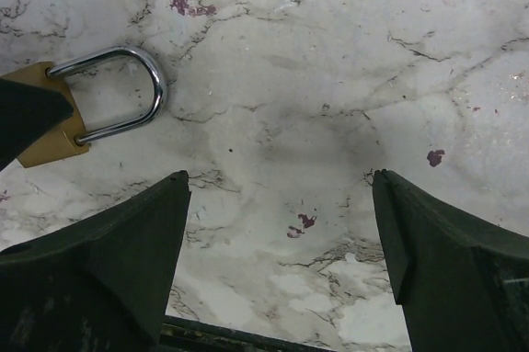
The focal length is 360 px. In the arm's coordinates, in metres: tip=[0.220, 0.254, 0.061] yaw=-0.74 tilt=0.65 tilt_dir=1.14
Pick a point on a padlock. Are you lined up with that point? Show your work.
Padlock: pixel (68, 140)
Spot straight below the gripper: (307, 148)
Error right in the image ≈ -0.141 m
Error up in the image ≈ 0.003 m
Image right, in the arm's axes = (cos(yaw), sin(yaw)) = (cos(-0.74), sin(-0.74)) = (0.738, -0.674)
Image up, in the arm's axes = (-sin(yaw), cos(yaw)) = (0.674, 0.738)
Move = error right × image right + error up × image up = -0.141 × (0.738, -0.674) + 0.003 × (0.674, 0.738) = (-0.102, 0.097) m
New position = tip + move = (0.220, 0.254) + (-0.102, 0.097) = (0.118, 0.351) m
Distance to move = √((-0.102)² + 0.097²) = 0.141 m
Lined up (within 0.02 m)? 0.141 ≥ 0.02, so no
